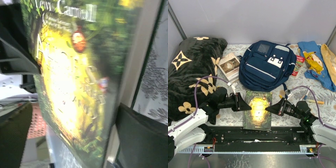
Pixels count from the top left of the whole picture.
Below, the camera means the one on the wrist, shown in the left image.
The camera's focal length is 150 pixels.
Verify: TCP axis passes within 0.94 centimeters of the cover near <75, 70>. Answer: no
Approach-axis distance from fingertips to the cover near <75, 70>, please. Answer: 2.6 centimeters
